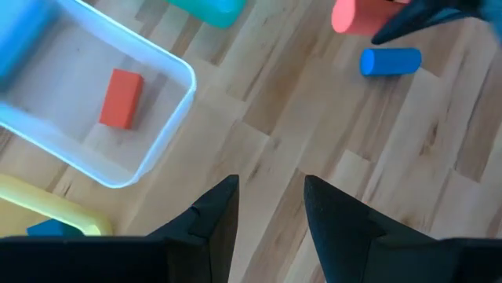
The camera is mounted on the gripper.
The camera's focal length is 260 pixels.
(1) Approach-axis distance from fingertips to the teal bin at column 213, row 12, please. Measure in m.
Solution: 0.204 meters
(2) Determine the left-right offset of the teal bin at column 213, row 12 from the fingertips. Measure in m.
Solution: left 0.053 meters
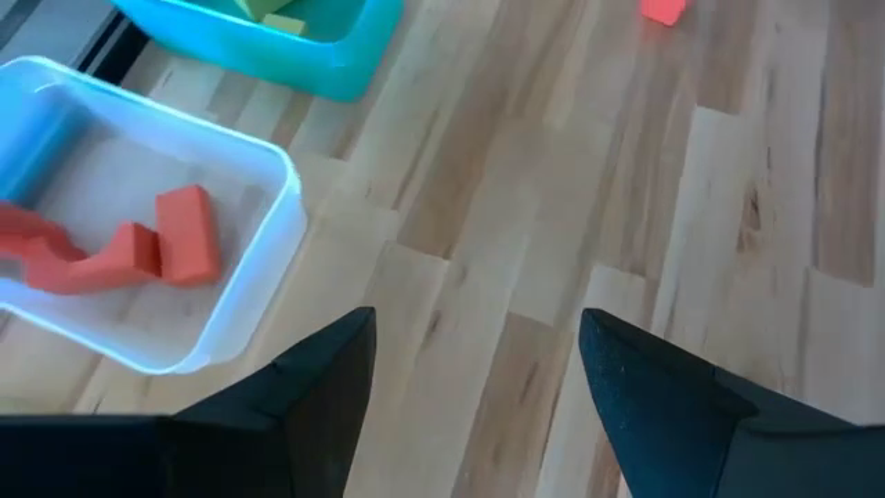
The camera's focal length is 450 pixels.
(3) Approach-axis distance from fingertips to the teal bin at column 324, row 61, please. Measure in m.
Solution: 0.202 meters
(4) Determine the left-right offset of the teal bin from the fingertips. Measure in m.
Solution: left 0.086 meters
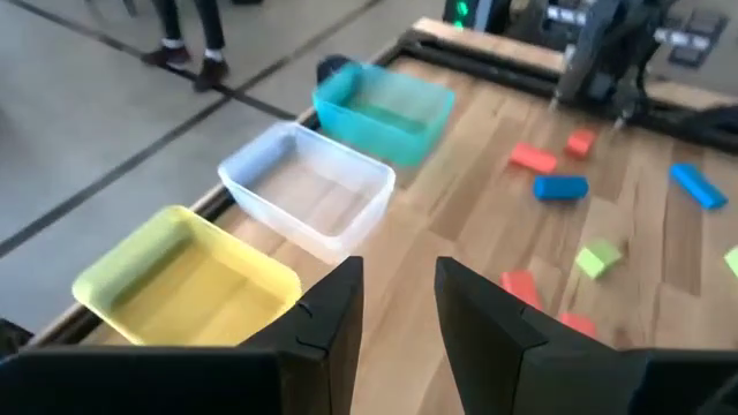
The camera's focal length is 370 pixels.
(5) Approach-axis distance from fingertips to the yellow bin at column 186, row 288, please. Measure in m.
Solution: 0.258 meters
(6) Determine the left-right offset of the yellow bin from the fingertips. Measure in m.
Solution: left 0.216 meters
